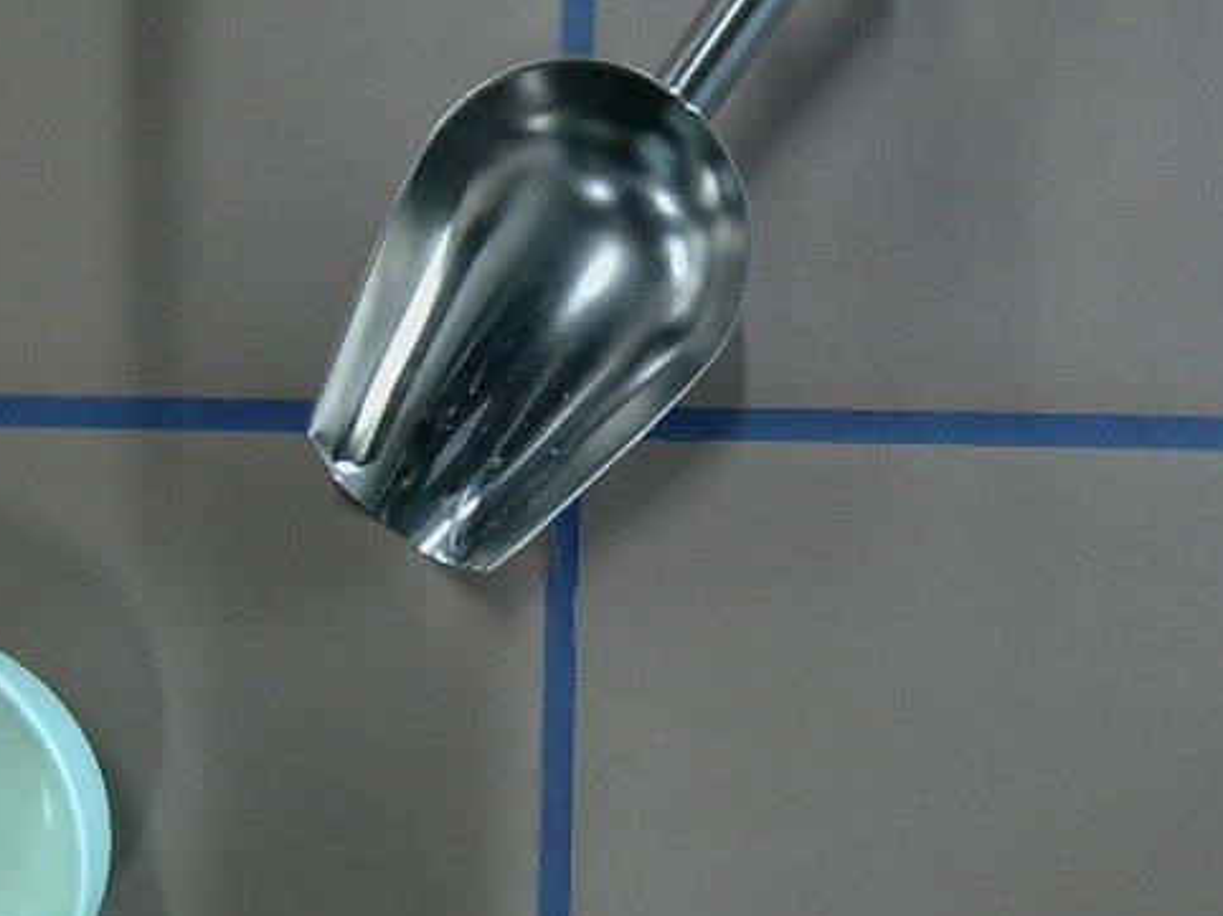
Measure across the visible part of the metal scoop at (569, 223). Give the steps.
True size ≈ 9.5 cm
Opposite edges: (413, 165), (741, 289)
Apparent size = √((741 − 413)² + (289 − 165)²) = 351 px
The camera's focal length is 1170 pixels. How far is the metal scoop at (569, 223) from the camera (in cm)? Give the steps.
Distance from the camera = focal length × true size ÷ apparent size = 1170 × 9.5 ÷ 351 = 31.7 cm
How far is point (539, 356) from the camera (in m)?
0.334
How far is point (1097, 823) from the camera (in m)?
0.352
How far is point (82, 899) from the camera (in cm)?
33.6
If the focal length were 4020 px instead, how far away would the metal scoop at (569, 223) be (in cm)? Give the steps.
Distance from the camera = focal length × true size ÷ apparent size = 4020 × 9.5 ÷ 351 = 108.8 cm
